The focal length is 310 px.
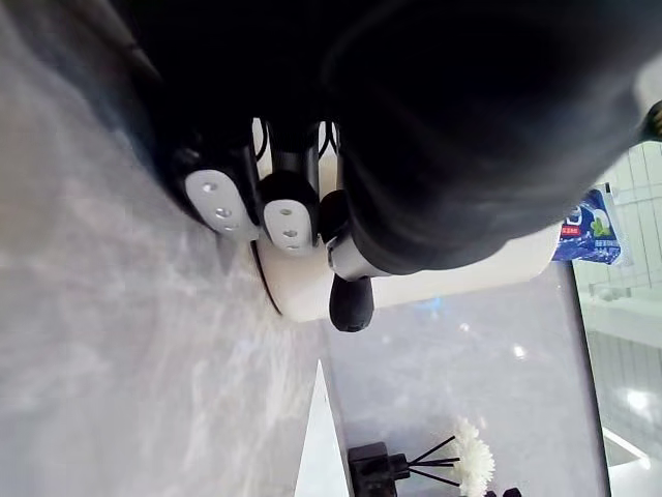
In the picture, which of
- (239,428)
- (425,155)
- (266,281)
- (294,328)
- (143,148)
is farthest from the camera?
(294,328)

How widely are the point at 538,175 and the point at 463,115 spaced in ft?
0.059

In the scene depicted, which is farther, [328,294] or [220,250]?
[328,294]

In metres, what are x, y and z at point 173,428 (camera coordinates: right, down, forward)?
(-0.035, 0.035, 0.066)

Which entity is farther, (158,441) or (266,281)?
(266,281)

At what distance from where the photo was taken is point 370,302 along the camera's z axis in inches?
4.98

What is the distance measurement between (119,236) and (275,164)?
53 millimetres

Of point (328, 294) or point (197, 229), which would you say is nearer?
point (197, 229)

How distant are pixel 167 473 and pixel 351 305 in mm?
75

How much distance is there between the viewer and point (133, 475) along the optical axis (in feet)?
0.178

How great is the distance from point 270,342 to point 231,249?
0.051m

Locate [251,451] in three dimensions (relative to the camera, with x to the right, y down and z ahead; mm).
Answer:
(-29, 62, 102)

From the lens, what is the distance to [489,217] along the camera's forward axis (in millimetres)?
65

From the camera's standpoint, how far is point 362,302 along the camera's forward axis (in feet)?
0.405

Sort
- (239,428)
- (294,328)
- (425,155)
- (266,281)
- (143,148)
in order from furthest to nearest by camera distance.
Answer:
(294,328) > (266,281) > (239,428) > (143,148) > (425,155)

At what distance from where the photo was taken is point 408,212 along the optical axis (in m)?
0.067

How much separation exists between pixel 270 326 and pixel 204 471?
8.0 centimetres

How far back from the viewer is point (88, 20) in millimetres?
61

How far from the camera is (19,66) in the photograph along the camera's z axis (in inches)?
1.81

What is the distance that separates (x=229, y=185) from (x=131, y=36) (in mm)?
37

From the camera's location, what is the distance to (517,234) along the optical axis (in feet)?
0.236

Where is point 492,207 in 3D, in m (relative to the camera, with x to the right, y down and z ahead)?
(0.030, -0.010, 0.062)

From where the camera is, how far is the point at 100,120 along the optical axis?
0.206 feet
